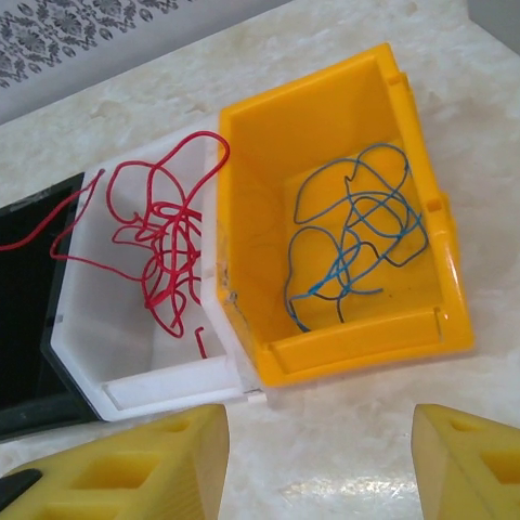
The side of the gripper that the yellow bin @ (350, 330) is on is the right.
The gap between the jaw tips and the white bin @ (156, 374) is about 198 millimeters.
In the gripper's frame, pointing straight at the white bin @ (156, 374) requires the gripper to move down.
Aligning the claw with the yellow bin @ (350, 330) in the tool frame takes 17 millimeters to the right and 57 millimeters down.
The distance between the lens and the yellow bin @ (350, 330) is 226 millimeters.
